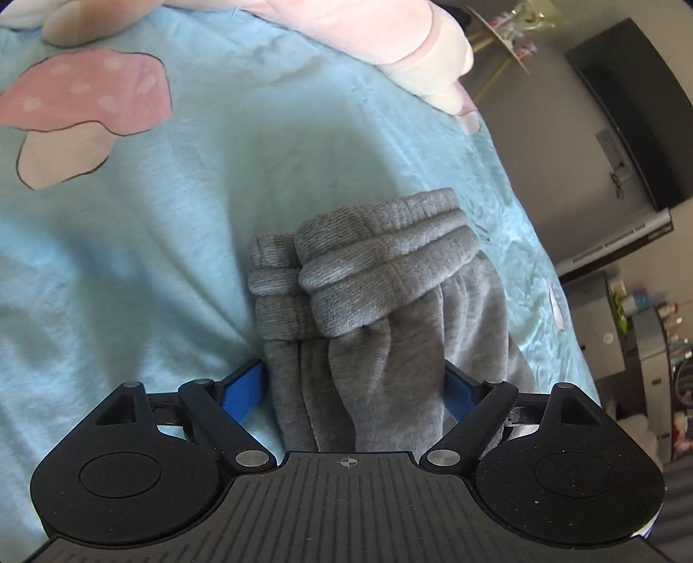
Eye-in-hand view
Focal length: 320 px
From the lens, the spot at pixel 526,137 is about 144.5 cm away.
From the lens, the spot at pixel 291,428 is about 13.5 cm away.
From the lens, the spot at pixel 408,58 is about 33.1 cm away.
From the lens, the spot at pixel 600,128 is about 115.2 cm away.
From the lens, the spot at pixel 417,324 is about 13.6 cm away.
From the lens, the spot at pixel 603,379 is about 121.5 cm away.
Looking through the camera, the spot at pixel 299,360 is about 14.3 cm away.
